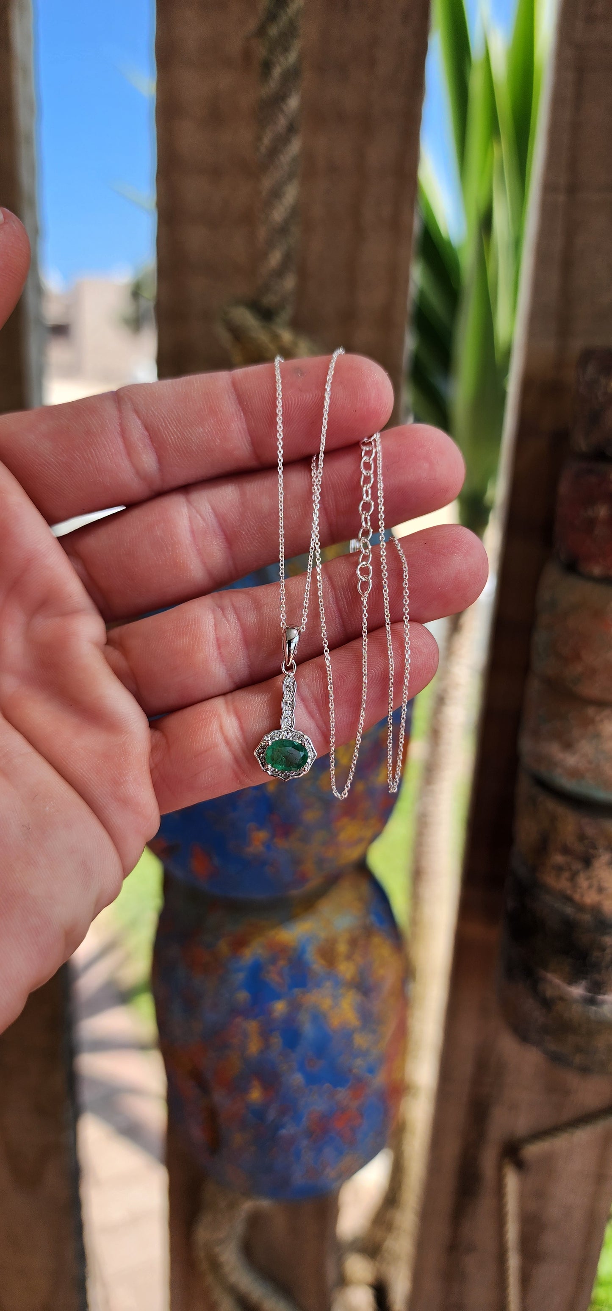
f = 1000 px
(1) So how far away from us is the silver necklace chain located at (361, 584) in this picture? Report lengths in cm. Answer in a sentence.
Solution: Measured from the camera, the silver necklace chain located at (361, 584) is 19.0cm away.
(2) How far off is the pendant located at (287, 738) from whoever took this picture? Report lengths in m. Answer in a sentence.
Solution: In this image, the depth of the pendant located at (287, 738) is roughly 0.185m.
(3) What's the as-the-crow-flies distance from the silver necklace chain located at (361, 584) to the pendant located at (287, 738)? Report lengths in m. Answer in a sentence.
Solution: A straight line from the silver necklace chain located at (361, 584) to the pendant located at (287, 738) would be 0.033m long.
